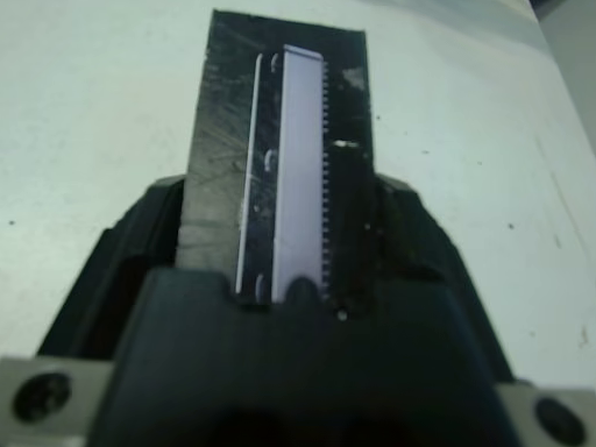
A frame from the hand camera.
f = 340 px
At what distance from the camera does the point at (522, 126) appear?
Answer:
230 mm
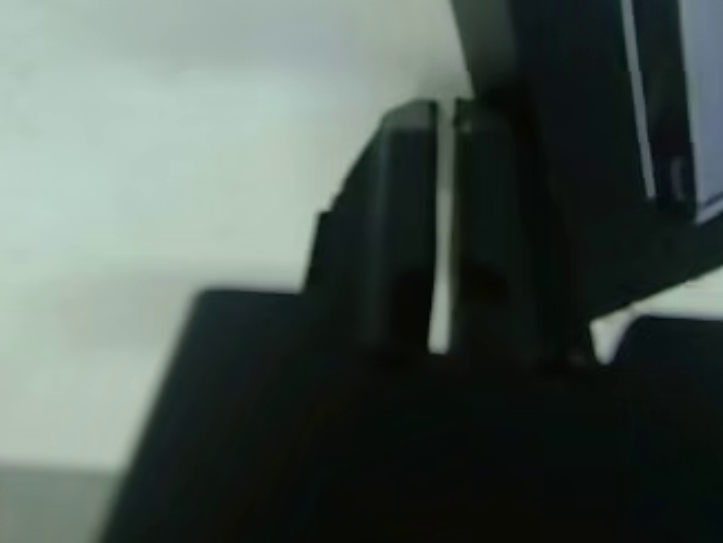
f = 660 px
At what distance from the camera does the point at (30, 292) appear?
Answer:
113 mm
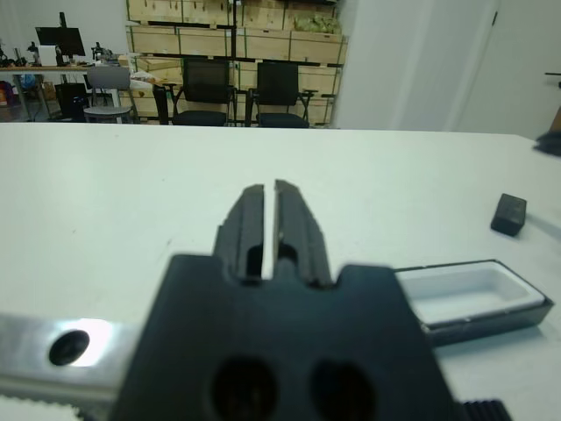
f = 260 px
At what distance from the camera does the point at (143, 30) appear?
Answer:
2439 mm
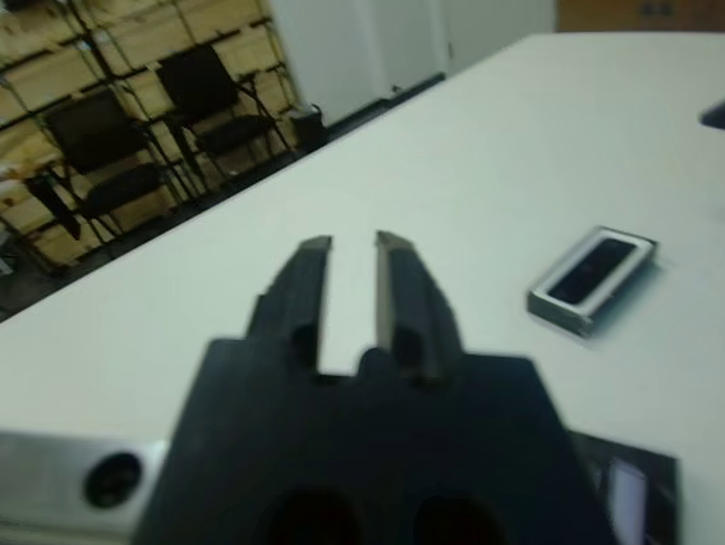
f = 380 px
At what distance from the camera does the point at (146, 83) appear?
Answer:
2187 mm
